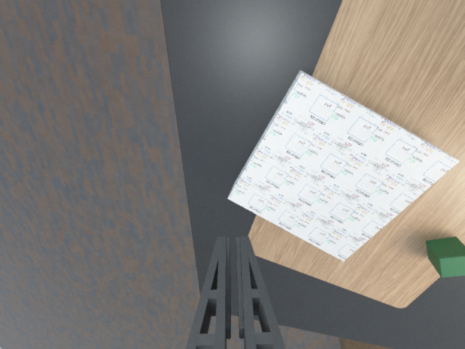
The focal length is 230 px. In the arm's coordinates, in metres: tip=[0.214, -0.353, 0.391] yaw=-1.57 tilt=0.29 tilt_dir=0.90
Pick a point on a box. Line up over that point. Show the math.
Box: pixel (334, 169)
Where the gripper would land: (273, 112)
Gap right in the picture ~ 0.099 m
Gap up in the picture ~ -0.069 m
Picture right, in the arm's axes = (cos(yaw), sin(yaw)) = (cos(-1.57), sin(-1.57)) = (0.001, -1.000)
Picture up, in the arm's axes = (-sin(yaw), cos(yaw)) = (1.000, 0.001)
Move = gap right * picture right + gap up * picture up = 0.099 * (0.001, -1.000) + (-0.069) * (1.000, 0.001) = (-0.069, -0.099) m
New position = tip + move = (0.214, -0.353) + (-0.069, -0.099) = (0.145, -0.452) m
Length of the move = sqrt((-0.069)**2 + (-0.099)**2) = 0.121 m
Already lined up (within 0.02 m)? 0.121 >= 0.02, so no
